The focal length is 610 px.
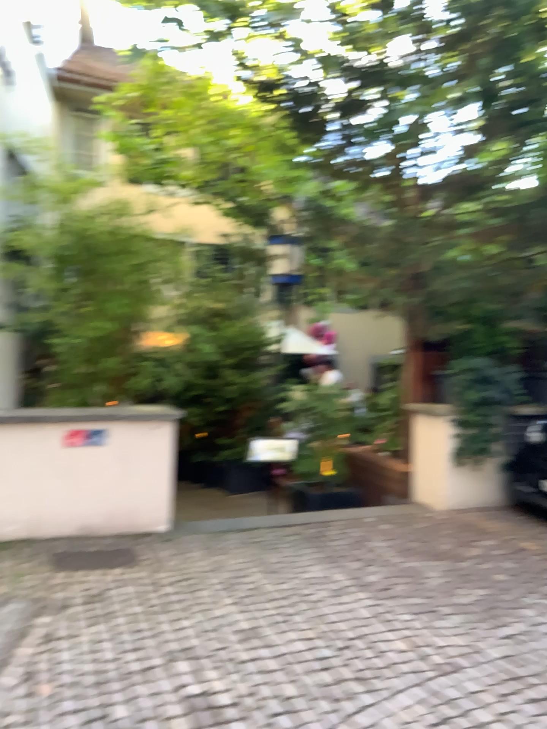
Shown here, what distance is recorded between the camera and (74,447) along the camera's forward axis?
4.37 metres

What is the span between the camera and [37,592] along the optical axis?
3.37 m

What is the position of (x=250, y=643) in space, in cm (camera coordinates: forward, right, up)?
(296, -10, -139)

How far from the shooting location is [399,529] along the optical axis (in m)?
4.90

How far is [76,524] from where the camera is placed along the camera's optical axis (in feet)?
14.5

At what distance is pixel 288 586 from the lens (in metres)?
3.69

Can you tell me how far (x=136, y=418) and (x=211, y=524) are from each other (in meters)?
1.01

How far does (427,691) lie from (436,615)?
81 cm

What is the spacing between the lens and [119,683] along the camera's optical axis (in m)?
2.54

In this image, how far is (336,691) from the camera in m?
2.62

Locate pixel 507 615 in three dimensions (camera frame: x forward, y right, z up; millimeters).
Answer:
(3500, 1338, -1475)

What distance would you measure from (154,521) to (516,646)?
259cm

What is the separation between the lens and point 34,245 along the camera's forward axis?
470 cm

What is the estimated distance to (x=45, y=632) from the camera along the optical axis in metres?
2.92

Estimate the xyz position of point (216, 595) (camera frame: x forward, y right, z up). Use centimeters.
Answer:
(349, -32, -136)
